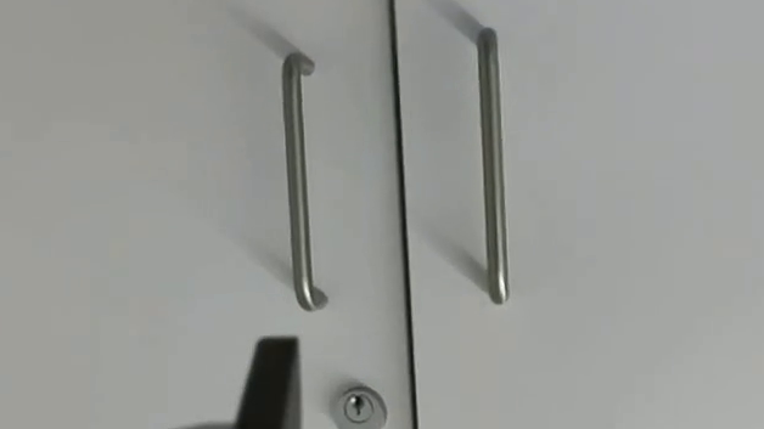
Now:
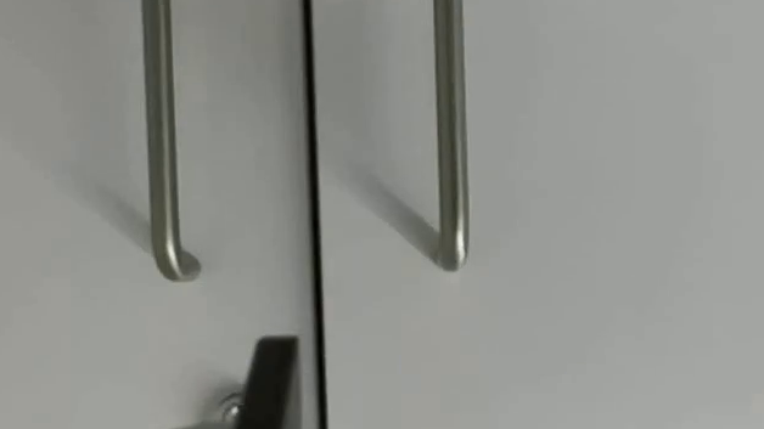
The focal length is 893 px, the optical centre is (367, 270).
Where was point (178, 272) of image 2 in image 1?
[311, 304]
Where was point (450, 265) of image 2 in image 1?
[497, 299]
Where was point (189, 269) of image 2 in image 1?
[319, 301]
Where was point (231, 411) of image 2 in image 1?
[350, 402]
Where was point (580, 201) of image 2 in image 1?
[599, 250]
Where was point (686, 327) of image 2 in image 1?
[681, 343]
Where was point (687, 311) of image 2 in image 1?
[682, 331]
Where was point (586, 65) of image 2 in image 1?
[602, 150]
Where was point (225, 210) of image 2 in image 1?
[343, 260]
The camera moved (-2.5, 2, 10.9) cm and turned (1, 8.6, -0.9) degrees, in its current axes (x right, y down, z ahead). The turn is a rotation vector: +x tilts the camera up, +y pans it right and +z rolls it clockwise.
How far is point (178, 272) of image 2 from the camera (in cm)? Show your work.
Match in image 1: (311, 304)
Lens distortion: small
Without the rotation = (311, 304) rotated by (-1, -8.6, 0.9) degrees = (173, 319)
Disparity in y = 319 - 272 = 47 px
Pixels from centre = 319 - 270 = 49 px
Depth = (focal length * move down - pixels from centre * move ahead) / disparity = (893 * 2 - 49 * 10.9) / 47 = (1786 - 534.1) / 47 = 1251.9 / 47 = 26.6 cm
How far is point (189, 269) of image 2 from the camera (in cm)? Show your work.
Match in image 1: (319, 301)
Lens distortion: small
Without the rotation = (319, 301) rotated by (-1, -8.6, 0.9) degrees = (182, 316)
Disparity in y = 316 - 269 = 47 px
Pixels from centre = 316 - 270 = 46 px
Depth = (focal length * move down - pixels from centre * move ahead) / disparity = (893 * 2 - 46 * 10.9) / 47 = (1786 - 501.4) / 47 = 1284.6 / 47 = 27.3 cm
